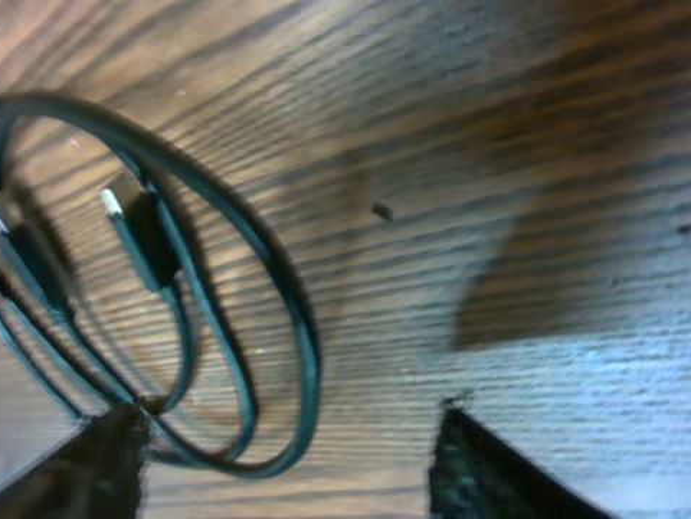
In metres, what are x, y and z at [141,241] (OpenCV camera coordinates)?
(-0.049, -0.004, 0.108)

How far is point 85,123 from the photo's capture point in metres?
0.112

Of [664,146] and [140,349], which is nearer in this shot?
[664,146]

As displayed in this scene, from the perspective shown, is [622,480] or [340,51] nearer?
[340,51]

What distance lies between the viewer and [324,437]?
142 millimetres

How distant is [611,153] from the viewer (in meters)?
0.080

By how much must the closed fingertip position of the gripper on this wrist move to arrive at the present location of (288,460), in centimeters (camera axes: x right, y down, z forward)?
(-0.9, 3.2, 5.8)

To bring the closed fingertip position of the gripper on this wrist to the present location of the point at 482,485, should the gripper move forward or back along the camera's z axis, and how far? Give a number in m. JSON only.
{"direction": "back", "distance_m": 0.021}

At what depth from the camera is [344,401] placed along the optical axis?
131 millimetres

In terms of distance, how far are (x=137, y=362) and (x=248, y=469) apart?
0.055 m

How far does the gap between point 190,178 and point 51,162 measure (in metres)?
0.049

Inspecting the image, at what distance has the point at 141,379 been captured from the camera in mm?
163

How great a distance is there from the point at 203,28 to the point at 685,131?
0.280 feet

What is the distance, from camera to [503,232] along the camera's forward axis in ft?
0.303

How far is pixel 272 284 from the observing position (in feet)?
0.388

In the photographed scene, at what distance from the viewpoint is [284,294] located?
0.384 ft

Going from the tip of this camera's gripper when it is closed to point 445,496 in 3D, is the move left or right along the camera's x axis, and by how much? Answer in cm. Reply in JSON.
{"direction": "right", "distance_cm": 2.8}

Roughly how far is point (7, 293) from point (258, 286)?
4.54 inches

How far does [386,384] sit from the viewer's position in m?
0.122

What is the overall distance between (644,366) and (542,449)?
0.107ft

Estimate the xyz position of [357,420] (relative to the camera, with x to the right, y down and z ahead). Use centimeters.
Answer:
(0.3, 4.5, 13.3)

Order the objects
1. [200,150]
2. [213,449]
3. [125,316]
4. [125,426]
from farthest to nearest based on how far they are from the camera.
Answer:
[213,449], [125,316], [200,150], [125,426]

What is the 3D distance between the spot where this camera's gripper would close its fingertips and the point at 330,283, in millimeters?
34

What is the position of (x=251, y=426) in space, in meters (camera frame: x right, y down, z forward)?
(-0.031, 0.054, 0.150)

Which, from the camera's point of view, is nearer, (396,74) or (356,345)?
(396,74)

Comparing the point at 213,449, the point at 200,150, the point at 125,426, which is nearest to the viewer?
the point at 125,426

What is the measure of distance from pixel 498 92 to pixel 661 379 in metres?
0.064
